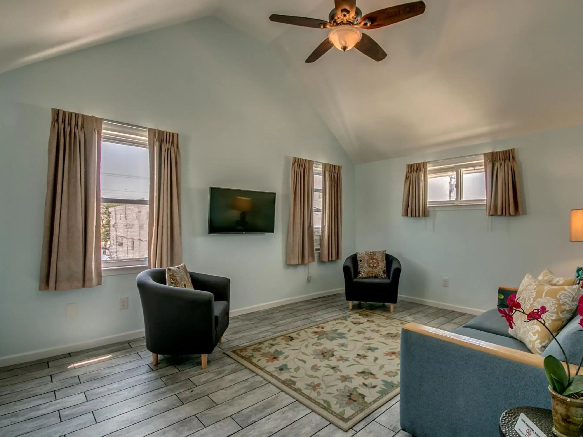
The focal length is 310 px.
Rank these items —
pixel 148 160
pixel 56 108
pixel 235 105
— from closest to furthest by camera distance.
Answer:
1. pixel 56 108
2. pixel 148 160
3. pixel 235 105

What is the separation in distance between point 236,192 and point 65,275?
200cm

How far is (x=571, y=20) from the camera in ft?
8.45

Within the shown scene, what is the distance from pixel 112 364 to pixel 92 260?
0.99 metres

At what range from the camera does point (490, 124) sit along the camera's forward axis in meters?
3.83

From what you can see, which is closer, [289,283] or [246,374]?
[246,374]

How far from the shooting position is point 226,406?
2.14m

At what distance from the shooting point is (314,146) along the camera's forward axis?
5.18 metres

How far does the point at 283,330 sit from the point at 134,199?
7.37 ft

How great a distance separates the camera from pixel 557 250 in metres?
3.47

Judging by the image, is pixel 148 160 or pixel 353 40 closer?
pixel 353 40

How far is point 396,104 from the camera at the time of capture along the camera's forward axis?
13.9ft

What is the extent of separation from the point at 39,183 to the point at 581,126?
5619mm

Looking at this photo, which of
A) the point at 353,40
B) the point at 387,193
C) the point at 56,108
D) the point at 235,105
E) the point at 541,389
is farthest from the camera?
the point at 387,193

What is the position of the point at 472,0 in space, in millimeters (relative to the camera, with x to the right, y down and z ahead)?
(1663, -1999, 2745)

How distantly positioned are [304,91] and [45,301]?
13.9ft

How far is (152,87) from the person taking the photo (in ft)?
11.6

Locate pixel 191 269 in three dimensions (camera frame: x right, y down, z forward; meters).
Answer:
(-1.21, 0.62, 3.83)

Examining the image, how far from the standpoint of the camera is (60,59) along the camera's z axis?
2992mm

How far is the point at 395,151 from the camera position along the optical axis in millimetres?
5045

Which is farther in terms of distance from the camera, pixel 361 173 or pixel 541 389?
pixel 361 173

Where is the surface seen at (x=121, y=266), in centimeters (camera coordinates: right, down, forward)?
(-181, 51, 338)

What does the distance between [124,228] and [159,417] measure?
82.3 inches
